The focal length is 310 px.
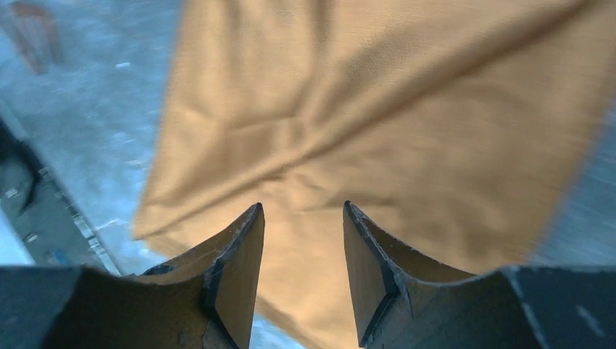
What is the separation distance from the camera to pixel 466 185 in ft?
0.511

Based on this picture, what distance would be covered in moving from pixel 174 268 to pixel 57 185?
34.1 centimetres

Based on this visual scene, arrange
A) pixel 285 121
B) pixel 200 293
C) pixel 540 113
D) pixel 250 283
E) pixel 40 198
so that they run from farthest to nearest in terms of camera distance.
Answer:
pixel 40 198
pixel 285 121
pixel 540 113
pixel 250 283
pixel 200 293

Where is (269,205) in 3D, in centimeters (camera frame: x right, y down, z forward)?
(-2.4, 2.0, 20.8)

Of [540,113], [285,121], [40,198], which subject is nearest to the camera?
[540,113]

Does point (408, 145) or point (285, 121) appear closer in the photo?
point (408, 145)

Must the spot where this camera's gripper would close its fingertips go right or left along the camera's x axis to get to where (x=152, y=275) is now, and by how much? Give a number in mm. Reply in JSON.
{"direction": "left", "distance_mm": 31}

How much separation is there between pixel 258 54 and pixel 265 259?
0.134 meters

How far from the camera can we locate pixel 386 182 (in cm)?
17.1

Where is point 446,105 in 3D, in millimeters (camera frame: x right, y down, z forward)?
(70, -35, 156)

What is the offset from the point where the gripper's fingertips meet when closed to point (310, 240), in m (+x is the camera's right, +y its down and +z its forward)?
(0.004, 0.024, 0.048)

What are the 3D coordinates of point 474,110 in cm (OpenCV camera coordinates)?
(8.1, -3.2, 15.1)

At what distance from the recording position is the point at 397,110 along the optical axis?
16.6 centimetres

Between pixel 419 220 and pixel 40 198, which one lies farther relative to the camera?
pixel 40 198

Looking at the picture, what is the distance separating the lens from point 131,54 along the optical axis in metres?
0.251

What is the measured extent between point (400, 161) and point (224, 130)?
119 mm

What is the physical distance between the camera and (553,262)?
145mm

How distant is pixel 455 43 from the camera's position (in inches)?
5.80

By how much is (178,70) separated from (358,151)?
0.477 ft

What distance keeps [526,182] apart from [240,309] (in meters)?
0.137

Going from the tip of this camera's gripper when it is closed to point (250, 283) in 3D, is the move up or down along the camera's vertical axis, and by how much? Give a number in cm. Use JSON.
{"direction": "down", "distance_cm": 2.3}

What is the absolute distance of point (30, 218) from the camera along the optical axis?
0.353 m

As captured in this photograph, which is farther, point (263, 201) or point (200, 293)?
point (263, 201)

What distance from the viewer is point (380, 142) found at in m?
0.168

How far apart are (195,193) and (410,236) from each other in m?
0.157

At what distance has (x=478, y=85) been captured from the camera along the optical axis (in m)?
0.149

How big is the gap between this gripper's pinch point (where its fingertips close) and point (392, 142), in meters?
0.060
